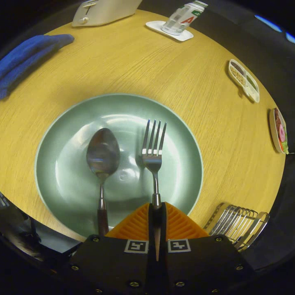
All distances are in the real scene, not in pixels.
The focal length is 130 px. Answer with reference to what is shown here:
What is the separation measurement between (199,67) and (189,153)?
9.06 inches

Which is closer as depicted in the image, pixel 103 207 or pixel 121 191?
pixel 103 207

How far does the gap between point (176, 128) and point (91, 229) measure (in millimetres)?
181

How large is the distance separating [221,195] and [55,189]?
10.46 inches

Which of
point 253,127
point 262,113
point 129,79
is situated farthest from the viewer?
point 262,113

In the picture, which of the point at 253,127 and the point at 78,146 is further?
the point at 253,127

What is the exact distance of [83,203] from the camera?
0.132 metres

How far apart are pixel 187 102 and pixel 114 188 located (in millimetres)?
183

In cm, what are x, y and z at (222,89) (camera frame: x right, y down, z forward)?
(16.5, -15.3, 24.5)

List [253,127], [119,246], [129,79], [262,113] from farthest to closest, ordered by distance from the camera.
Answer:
1. [262,113]
2. [253,127]
3. [129,79]
4. [119,246]

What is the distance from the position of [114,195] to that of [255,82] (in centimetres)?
56.7

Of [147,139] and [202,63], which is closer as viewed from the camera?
[147,139]

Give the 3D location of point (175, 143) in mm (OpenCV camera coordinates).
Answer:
(37, -7, 171)

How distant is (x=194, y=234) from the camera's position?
0.239ft

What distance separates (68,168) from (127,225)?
9.6cm

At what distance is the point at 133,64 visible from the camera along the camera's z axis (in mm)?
180

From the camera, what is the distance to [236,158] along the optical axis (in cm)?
23.6

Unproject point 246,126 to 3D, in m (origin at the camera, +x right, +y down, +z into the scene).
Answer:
(0.242, -0.064, 0.264)

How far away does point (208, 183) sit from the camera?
201 mm

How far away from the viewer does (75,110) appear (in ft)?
0.407

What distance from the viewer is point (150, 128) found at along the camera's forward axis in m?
0.163

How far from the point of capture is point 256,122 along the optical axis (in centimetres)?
29.1

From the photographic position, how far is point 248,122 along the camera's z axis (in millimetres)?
271
